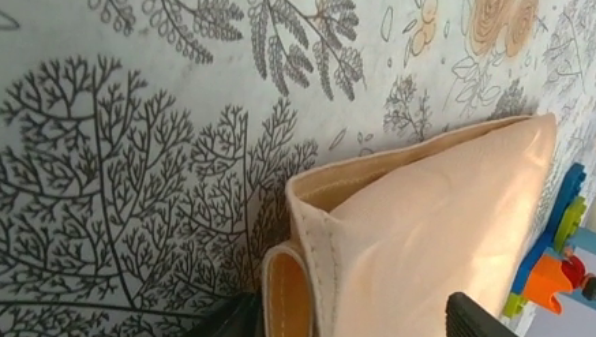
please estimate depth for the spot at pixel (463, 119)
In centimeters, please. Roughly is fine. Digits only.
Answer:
23
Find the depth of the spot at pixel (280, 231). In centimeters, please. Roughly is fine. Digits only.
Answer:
15
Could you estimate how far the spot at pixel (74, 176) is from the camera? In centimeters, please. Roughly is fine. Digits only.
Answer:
9
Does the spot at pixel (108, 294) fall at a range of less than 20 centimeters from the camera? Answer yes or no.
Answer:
yes
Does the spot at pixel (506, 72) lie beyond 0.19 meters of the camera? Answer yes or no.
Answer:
yes
